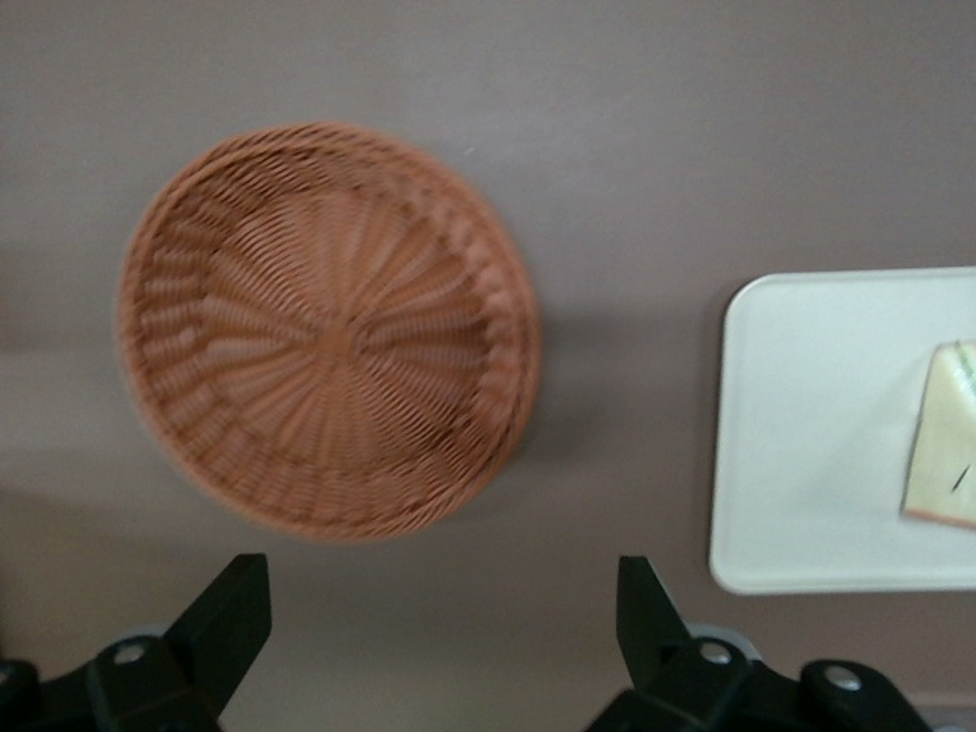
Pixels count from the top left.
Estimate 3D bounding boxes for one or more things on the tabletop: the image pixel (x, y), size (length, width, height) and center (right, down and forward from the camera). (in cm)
brown wicker basket: [327, 328], [28.4, 28.3, 5.5], [-11.0, -1.7, 43.2] cm

